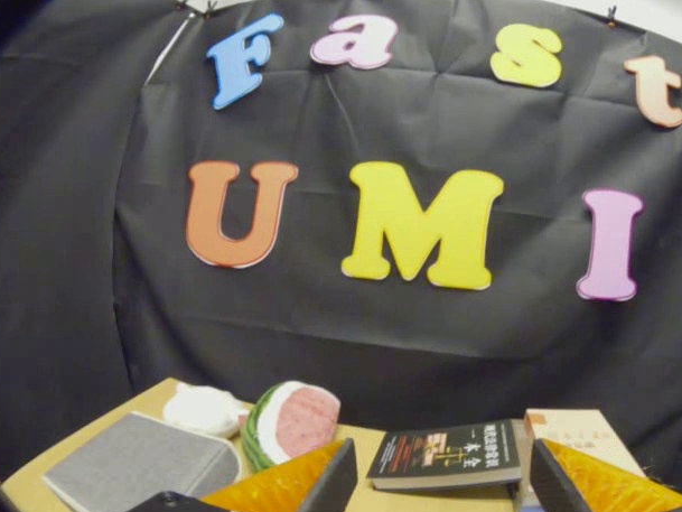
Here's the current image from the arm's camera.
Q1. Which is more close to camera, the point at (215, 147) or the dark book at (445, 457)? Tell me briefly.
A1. Closer: the dark book at (445, 457)

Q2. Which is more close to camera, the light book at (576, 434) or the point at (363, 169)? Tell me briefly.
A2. Closer: the light book at (576, 434)

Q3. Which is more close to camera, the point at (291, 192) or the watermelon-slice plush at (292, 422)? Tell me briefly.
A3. Closer: the watermelon-slice plush at (292, 422)

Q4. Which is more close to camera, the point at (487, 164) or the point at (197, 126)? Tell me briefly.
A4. Closer: the point at (487, 164)

